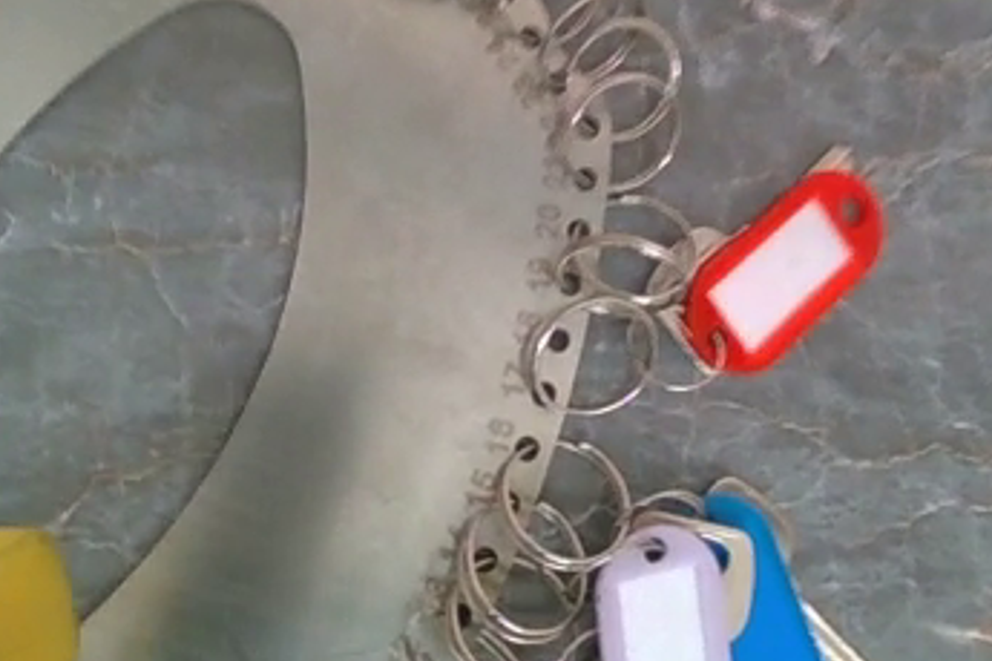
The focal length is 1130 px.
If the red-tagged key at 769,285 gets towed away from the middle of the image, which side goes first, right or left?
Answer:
right
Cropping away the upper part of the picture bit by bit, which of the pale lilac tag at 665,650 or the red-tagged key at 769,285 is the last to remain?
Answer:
the pale lilac tag
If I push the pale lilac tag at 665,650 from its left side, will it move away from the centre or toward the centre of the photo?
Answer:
away from the centre
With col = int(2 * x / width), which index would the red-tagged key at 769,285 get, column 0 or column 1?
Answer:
column 1
